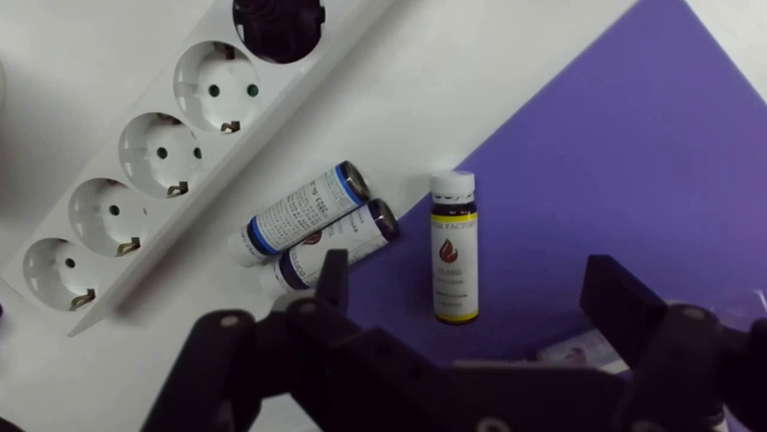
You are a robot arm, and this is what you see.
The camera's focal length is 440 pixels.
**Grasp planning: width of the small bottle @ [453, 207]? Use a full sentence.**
The width across the small bottle @ [453, 207] works out to 0.9 in.

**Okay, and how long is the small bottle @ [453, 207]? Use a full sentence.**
Lengthwise, the small bottle @ [453, 207] comes in at around 3.1 in.

